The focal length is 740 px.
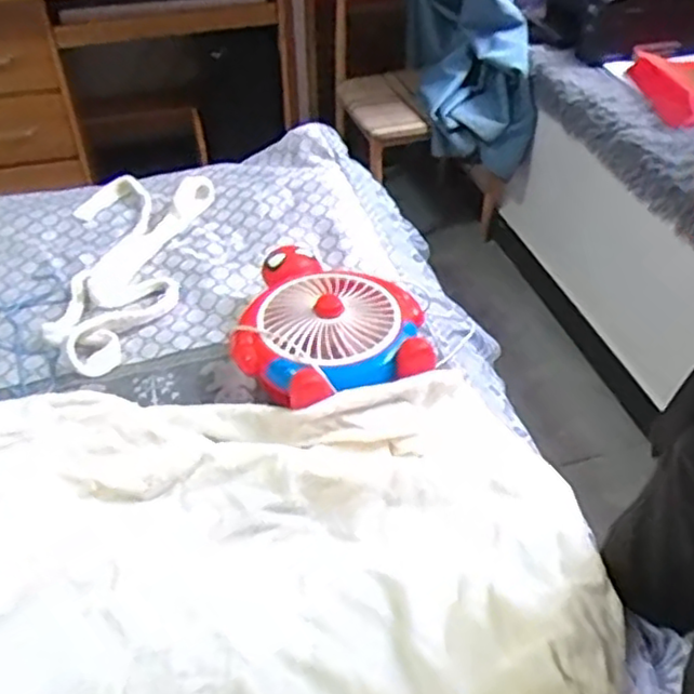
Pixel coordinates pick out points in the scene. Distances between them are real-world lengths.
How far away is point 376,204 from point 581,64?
29.02 inches

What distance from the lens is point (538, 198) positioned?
1976 millimetres

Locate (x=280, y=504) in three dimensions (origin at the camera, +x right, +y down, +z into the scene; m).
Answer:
(-0.074, 0.176, 0.830)

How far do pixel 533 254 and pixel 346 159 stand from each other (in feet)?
2.53

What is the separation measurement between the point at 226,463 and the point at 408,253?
0.58 m

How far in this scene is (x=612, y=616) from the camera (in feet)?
2.35

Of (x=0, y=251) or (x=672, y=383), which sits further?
(x=672, y=383)

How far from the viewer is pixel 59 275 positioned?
1208mm

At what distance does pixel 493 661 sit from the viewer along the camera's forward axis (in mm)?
701

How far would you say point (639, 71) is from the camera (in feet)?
5.46

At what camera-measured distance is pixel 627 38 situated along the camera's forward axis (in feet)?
5.72

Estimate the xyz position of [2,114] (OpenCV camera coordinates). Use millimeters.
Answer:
(-862, -583, 1856)

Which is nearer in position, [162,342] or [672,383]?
[162,342]

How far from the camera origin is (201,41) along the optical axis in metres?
2.27

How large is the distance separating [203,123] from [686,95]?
124.4 centimetres

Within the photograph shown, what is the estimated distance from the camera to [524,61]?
71.69 inches

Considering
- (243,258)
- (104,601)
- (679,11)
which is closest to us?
(104,601)

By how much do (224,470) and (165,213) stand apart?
629 mm

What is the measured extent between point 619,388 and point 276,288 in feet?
3.49

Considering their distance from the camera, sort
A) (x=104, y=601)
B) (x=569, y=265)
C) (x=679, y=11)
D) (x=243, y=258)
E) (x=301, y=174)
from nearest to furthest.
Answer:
(x=104, y=601) → (x=243, y=258) → (x=301, y=174) → (x=679, y=11) → (x=569, y=265)

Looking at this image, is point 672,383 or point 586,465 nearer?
point 586,465

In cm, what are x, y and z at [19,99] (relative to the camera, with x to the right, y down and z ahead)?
(-81.6, -61.6, 184.9)

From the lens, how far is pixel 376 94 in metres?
2.00
